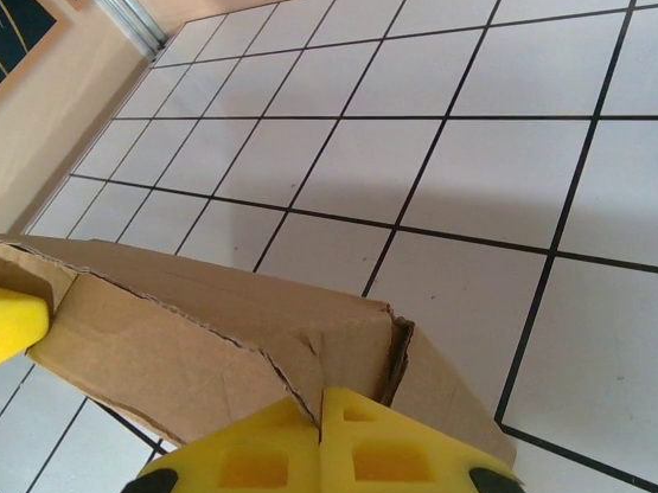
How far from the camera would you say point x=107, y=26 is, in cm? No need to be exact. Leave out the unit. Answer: 72
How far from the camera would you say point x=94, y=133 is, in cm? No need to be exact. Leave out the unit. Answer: 74
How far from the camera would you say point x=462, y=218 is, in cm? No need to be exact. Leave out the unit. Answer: 30
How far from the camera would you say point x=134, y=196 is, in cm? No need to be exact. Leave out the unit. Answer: 51
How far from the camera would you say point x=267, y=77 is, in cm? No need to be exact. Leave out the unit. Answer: 51
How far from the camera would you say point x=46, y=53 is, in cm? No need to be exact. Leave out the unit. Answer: 66
